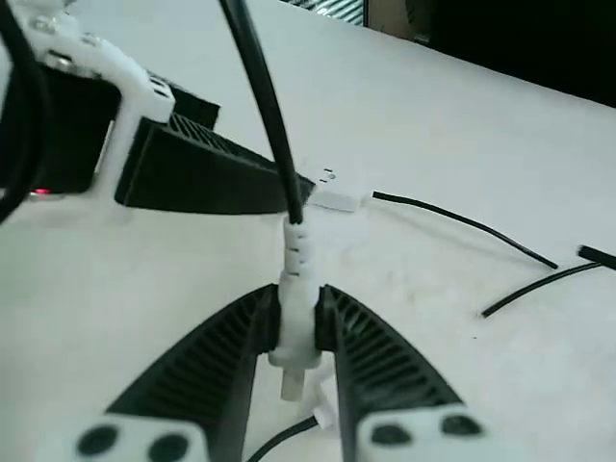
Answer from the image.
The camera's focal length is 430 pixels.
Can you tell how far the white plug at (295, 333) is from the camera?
Estimated at 12.9 cm.
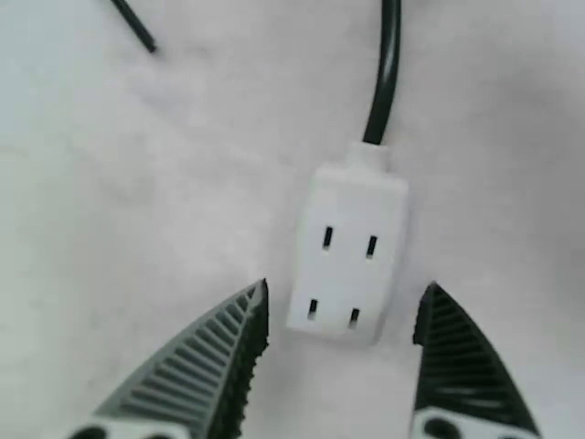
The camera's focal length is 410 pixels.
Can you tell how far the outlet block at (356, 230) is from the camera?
Estimated at 11.4 cm.
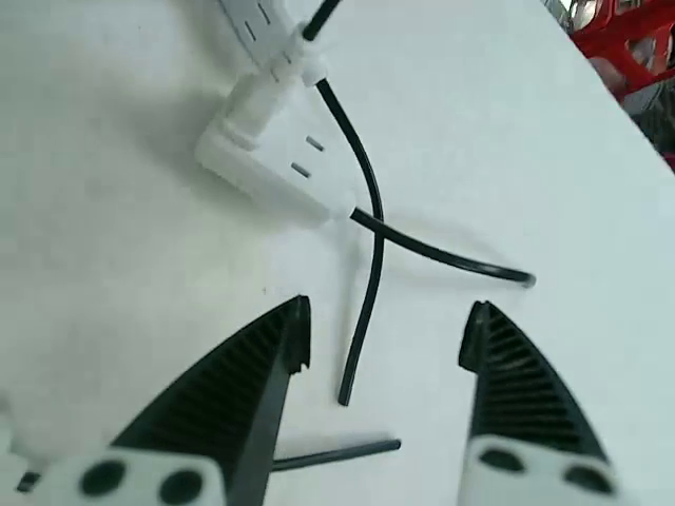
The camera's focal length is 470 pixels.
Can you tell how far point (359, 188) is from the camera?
Estimated at 20.1 cm.
